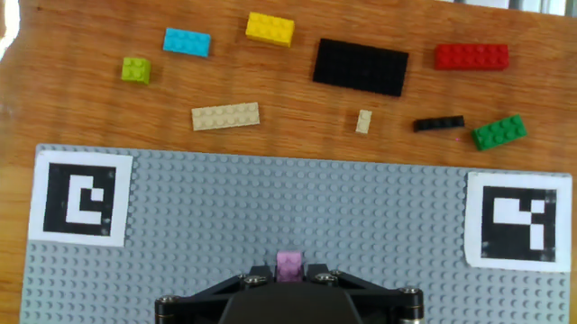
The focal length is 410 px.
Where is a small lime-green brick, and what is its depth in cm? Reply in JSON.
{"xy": [137, 66], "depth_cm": 29.2}
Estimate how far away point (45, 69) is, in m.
0.306
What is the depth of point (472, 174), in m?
0.284
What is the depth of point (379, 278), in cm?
28.3
